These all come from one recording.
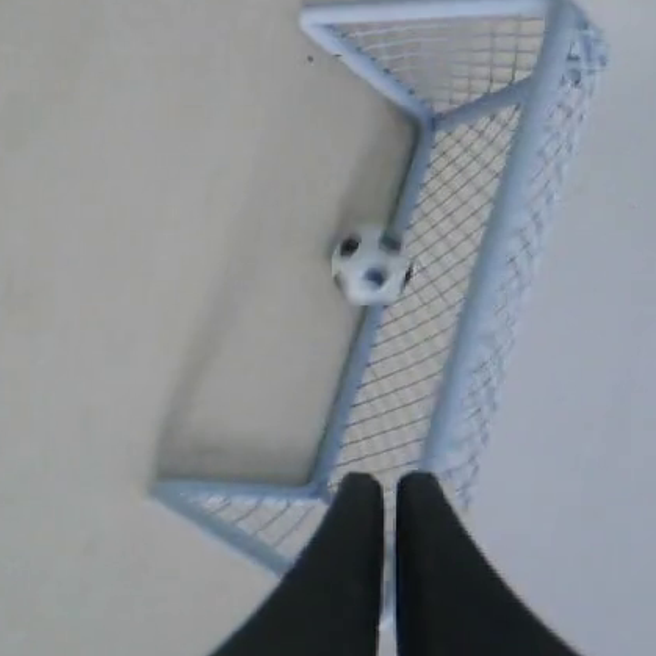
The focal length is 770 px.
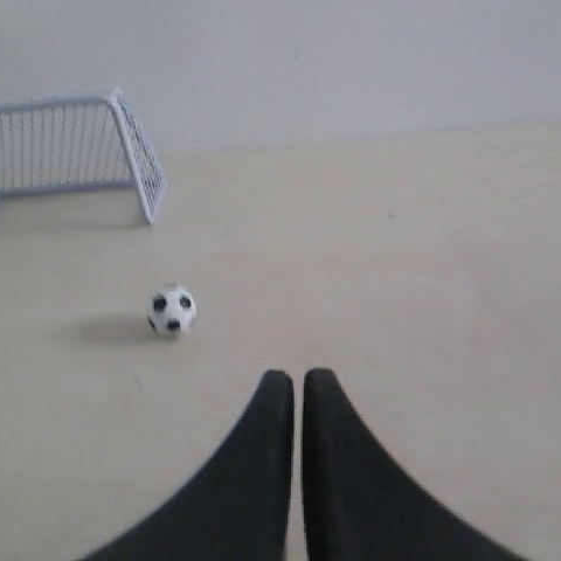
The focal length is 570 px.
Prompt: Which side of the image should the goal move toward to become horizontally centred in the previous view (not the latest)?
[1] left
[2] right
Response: 1

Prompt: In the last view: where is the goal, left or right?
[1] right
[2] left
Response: 2

